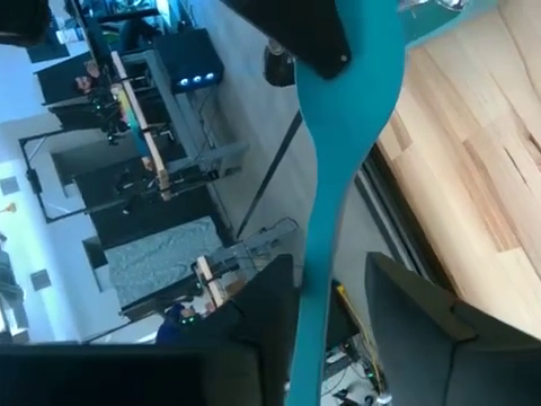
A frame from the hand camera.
[INFO] sensor-to-point at (77, 133) distance: 3.93 metres
[INFO] depth to the thin teal handle at (308, 276): 0.10 metres
[INFO] direct distance the point at (77, 133)–the thin teal handle at (308, 276): 4.38 metres
[INFO] the point at (246, 123) z distance from camera: 3.32 metres
[INFO] 3D distance between the point at (96, 53) and the point at (231, 156): 1.59 metres
[INFO] the point at (7, 206) to the point at (132, 28) straight line: 2.27 metres
[INFO] the point at (224, 160) z-depth: 3.79 metres
